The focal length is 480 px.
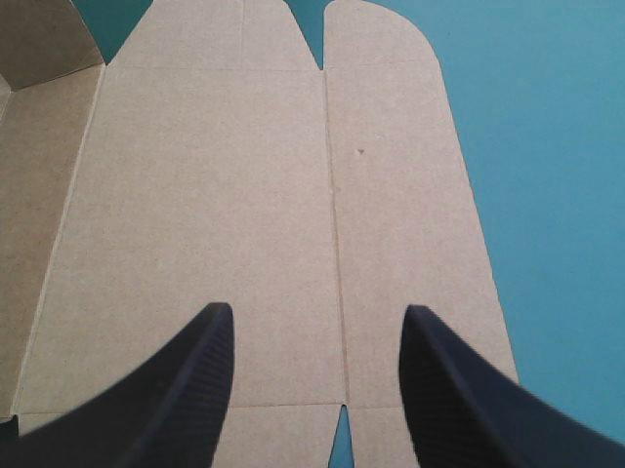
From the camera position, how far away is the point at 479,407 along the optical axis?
0.250 ft

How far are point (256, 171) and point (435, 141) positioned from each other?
13.9 centimetres

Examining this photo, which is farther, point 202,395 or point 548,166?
point 548,166

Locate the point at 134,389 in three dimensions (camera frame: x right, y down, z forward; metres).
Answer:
(-0.029, 0.029, 0.080)

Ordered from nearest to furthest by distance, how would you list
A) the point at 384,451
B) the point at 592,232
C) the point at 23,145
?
1. the point at 384,451
2. the point at 592,232
3. the point at 23,145

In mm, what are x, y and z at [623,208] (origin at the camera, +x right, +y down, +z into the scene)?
(213, -2, 333)

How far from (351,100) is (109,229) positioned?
0.696 ft

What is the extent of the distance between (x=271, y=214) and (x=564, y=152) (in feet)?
0.725

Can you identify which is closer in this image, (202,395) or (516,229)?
(202,395)

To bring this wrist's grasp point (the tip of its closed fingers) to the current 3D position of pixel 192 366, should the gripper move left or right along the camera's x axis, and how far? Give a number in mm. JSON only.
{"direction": "left", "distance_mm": 23}

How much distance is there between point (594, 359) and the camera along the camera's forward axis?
0.930 feet

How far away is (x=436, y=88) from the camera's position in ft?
1.319

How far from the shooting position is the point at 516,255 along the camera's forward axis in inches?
12.59

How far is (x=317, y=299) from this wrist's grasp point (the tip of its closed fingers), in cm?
19.1

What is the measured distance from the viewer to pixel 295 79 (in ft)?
1.366

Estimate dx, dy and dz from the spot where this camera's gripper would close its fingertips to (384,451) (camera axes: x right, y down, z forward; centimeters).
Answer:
(3.9, 10.0, 14.3)

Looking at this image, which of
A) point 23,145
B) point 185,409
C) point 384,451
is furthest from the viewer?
point 23,145

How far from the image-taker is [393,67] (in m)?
0.417

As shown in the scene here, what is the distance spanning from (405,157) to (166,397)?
0.313 metres

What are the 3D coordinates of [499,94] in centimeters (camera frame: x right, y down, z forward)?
(15.3, -9.5, 39.4)

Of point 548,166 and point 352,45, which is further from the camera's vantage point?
point 352,45

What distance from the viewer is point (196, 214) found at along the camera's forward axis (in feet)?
1.138

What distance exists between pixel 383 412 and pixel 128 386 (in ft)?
0.737

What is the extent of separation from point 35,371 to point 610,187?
39.4 centimetres

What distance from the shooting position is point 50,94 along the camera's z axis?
42.0cm

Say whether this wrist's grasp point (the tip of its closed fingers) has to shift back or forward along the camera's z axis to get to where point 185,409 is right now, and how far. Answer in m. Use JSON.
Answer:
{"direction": "back", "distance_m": 0.041}

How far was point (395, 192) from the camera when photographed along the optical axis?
35.2 centimetres
